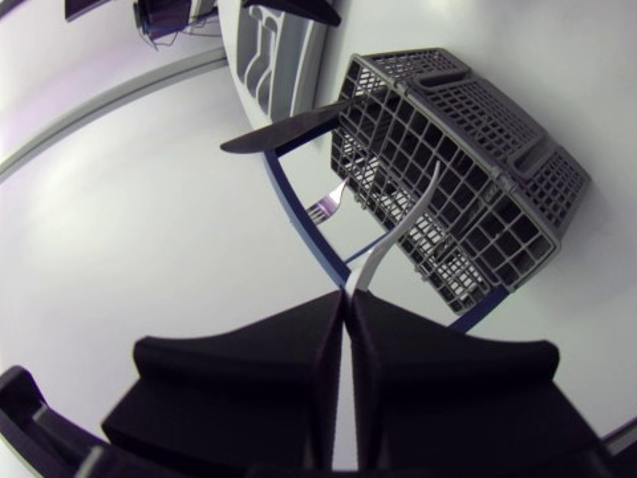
Please report the distance between the lens and the spot at pixel 128,24. Roughly is fine.
Answer:
Approx. 51 inches.
closer one? the spot at pixel 220,217 / the spot at pixel 466,262
Answer:
The spot at pixel 466,262.
Camera distance of the basket located at 466,146? Roughly is fine.
Answer:
Approx. 7 inches.
For the log: distance between the spot at pixel 542,16 and the basket located at 466,146? Roughly is fine.
Answer:
Approx. 6 inches.
From where the camera sits, does the spot at pixel 121,53 lie nearer than the spot at pixel 410,235? Yes or no?
Answer:
No.
If you measured from the camera, how much farther would the spot at pixel 562,268 be than the spot at pixel 542,16? Roughly is fine.
Answer:
Approx. 4 inches.
